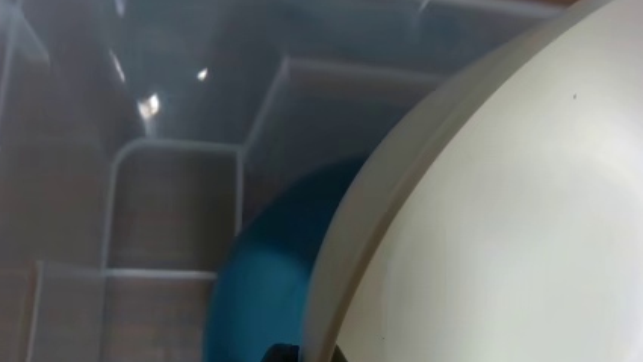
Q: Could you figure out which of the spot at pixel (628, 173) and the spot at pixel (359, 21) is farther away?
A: The spot at pixel (359, 21).
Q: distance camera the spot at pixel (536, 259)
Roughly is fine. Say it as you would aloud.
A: One hundred fifty-two millimetres.
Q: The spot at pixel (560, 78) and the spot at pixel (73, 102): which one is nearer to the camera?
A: The spot at pixel (560, 78).
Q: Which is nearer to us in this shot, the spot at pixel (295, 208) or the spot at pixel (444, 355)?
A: The spot at pixel (444, 355).
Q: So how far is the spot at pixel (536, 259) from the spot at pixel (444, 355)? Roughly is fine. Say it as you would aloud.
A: Forty millimetres.
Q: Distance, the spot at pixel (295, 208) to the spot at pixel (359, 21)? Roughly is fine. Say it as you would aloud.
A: Seventy-five millimetres.
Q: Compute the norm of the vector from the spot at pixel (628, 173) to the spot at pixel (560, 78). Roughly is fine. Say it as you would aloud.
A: Forty-three millimetres.
